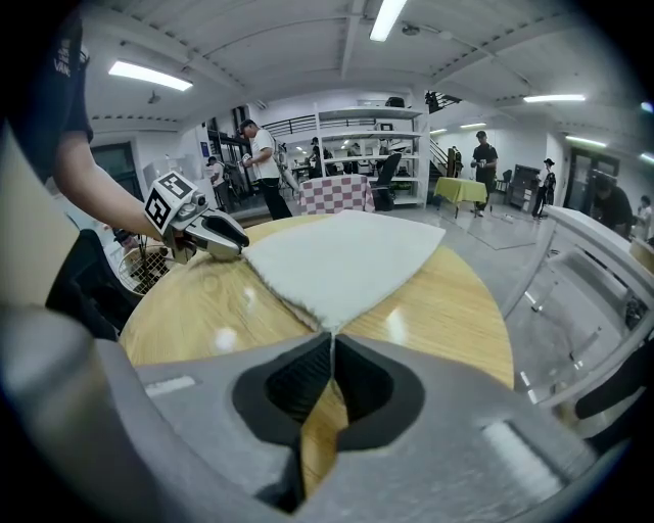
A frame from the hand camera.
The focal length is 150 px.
Q: Is it pixel [409, 186] or pixel [211, 305] that's farther from the camera?
A: pixel [409, 186]
Q: Depth reading at pixel [328, 271] (cm)?
A: about 18.6 cm
Q: How far does the camera sit from pixel [240, 295] (cm)?
A: about 20.0 cm
Q: How far would I have to move to get from pixel [211, 305] to pixel [328, 271] in a straight line (cm)?
A: about 17.5 cm
Q: whether pixel [316, 193] is farther from the viewer than pixel [454, 315]
Write 1 for yes and 0 for no.
A: 1
Q: i need the depth for pixel [413, 208]
[cm]
A: about 297.9 cm
